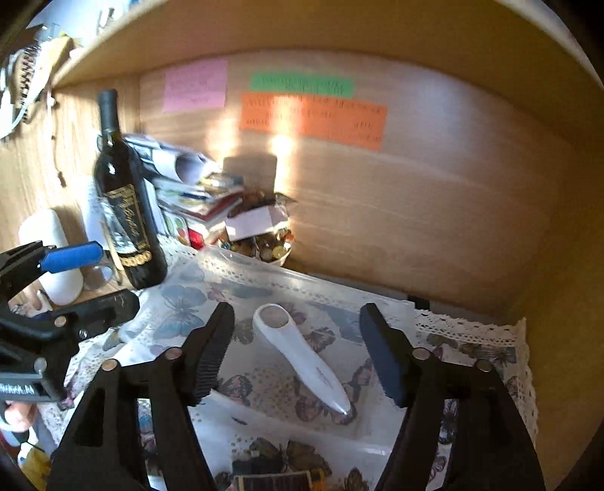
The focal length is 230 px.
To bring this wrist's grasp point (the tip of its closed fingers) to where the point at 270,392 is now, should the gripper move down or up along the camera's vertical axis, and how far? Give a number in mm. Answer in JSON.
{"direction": "down", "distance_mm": 108}

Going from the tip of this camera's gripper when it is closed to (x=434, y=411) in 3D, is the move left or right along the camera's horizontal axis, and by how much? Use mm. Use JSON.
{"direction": "right", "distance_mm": 38}

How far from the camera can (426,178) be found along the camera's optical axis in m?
0.266

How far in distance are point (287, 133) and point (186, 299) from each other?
10.53 inches

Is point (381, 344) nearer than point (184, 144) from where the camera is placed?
Yes

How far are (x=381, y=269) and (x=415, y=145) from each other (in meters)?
0.199

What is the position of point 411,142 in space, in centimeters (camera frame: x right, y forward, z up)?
(14.5, 24.8, 13.7)

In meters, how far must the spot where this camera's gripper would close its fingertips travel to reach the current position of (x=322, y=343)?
0.155

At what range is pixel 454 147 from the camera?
227 millimetres

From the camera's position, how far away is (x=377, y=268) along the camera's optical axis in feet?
1.192

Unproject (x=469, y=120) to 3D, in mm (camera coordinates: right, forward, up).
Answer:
(217, 199, 163)

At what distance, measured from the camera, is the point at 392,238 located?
0.329m

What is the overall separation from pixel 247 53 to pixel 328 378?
0.423 meters

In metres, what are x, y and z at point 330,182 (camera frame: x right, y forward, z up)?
(0.047, 0.319, 0.096)

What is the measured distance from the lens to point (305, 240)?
38.2 centimetres

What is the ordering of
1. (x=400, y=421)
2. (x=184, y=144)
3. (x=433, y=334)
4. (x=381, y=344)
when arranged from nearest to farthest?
(x=381, y=344), (x=400, y=421), (x=433, y=334), (x=184, y=144)

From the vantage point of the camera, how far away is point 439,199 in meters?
0.272

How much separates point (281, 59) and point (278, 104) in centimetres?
6.9

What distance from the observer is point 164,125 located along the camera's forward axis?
348 millimetres

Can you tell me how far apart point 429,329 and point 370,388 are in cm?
13.2

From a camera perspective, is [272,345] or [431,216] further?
[431,216]

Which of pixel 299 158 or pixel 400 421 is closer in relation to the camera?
pixel 400 421

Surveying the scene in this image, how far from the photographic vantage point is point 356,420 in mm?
184

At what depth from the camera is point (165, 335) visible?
0.241 metres

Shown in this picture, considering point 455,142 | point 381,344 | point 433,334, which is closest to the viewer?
point 381,344

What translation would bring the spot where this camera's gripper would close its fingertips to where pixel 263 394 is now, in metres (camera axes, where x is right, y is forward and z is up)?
(-0.035, 0.073, -0.109)
